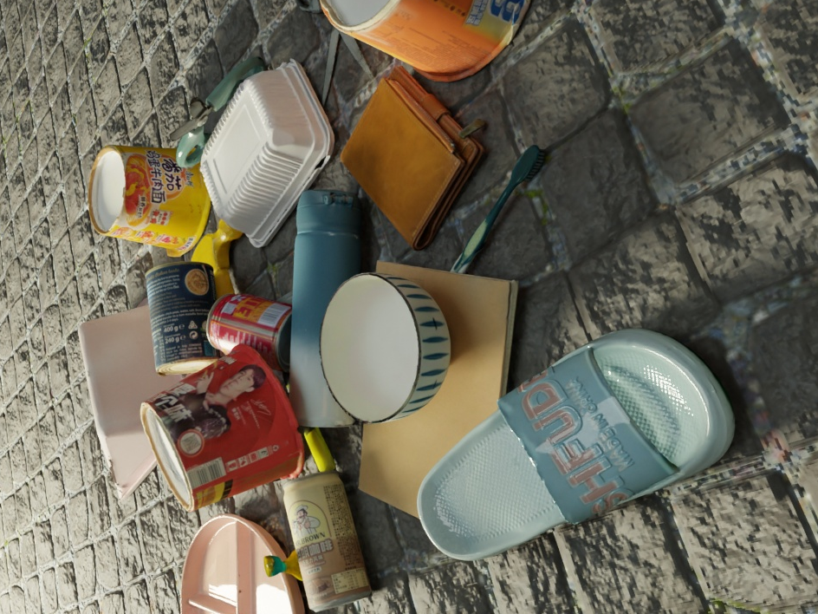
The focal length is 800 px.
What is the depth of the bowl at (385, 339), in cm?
63.0
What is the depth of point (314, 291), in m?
0.71
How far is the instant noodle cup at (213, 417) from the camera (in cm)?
73.5
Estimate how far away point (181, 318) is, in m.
0.83
